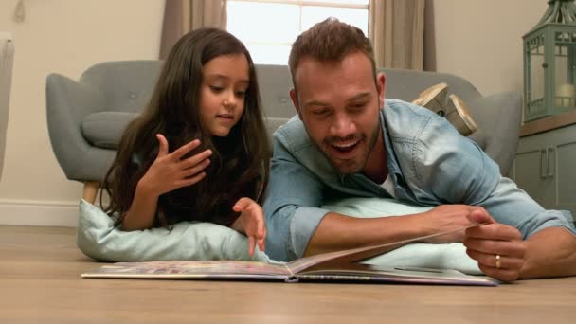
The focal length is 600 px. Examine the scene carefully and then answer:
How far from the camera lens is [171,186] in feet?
4.10

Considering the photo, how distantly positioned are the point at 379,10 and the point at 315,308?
10.1 feet

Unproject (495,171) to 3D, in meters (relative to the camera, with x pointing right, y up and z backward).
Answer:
(0.42, -0.02, -1.21)

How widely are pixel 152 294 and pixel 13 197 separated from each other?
2912mm

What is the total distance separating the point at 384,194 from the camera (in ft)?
4.42

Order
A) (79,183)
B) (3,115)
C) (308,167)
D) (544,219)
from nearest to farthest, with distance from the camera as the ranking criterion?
1. (544,219)
2. (308,167)
3. (3,115)
4. (79,183)

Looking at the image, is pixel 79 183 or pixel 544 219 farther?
pixel 79 183

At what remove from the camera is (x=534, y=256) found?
101 centimetres

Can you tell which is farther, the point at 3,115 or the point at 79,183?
the point at 79,183

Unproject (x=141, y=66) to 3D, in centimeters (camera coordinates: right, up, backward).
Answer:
(-74, 48, -304)

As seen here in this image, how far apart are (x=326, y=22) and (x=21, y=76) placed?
102 inches

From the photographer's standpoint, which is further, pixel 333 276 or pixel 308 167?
pixel 308 167

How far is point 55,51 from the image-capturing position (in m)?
3.34

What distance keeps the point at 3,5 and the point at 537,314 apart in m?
3.37

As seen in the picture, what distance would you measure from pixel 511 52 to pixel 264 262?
9.98 ft

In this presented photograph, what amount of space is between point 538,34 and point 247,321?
118 inches

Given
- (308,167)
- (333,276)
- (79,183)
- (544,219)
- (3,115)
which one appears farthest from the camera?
(79,183)

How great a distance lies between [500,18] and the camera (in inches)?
144

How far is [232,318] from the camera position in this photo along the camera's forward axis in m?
0.56

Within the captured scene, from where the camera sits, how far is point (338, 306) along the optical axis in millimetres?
642

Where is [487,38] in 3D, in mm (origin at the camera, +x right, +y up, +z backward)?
(1216, 754, -3654)

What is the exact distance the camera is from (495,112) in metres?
2.38

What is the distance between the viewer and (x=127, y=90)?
300cm
